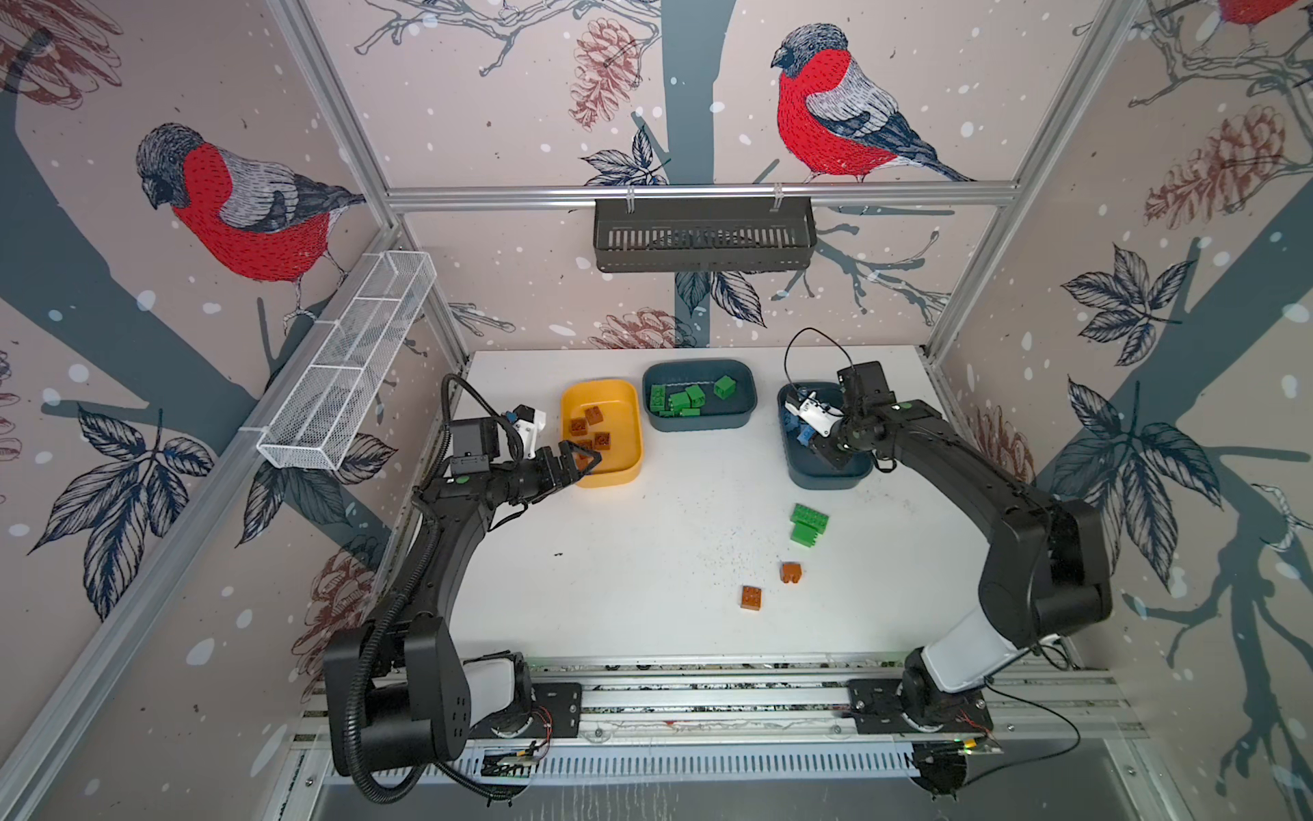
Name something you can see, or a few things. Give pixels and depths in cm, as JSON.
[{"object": "long green lego brick", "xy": [658, 391], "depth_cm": 114.4}, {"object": "green lego", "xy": [808, 516], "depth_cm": 94.2}, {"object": "green lego", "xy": [803, 534], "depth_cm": 92.6}, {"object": "brown lego", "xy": [751, 597], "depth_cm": 84.0}, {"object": "aluminium mounting rail", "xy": [715, 702], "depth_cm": 76.0}, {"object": "yellow plastic bin", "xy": [604, 415], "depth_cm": 111.6}]
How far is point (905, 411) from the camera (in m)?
0.656
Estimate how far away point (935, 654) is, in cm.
63.5
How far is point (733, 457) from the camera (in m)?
1.058
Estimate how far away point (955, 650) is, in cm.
59.7
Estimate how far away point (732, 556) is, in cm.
90.7
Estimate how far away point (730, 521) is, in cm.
95.5
